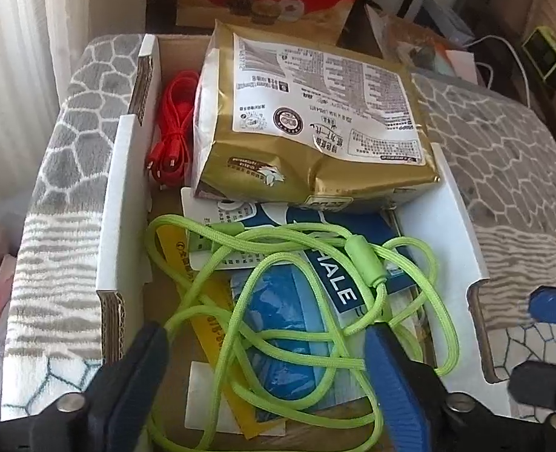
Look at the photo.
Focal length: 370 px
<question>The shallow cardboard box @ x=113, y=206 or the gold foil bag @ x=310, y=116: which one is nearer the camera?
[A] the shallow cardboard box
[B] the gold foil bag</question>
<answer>[A]</answer>
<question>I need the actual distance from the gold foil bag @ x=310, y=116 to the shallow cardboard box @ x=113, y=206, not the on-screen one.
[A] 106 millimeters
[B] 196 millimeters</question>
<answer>[A]</answer>
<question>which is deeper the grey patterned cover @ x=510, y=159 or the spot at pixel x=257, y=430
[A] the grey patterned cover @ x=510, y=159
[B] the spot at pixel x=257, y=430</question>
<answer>[A]</answer>
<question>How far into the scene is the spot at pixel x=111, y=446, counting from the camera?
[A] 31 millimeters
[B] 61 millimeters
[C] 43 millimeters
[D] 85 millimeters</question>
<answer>[B]</answer>
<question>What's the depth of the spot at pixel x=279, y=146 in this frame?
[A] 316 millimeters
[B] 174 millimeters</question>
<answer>[B]</answer>
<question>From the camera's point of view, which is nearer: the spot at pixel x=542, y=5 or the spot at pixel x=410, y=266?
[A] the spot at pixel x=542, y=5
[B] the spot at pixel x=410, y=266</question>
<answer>[B]</answer>
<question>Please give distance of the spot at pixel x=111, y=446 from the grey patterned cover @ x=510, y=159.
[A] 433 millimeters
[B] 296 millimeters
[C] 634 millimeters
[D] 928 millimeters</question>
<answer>[A]</answer>
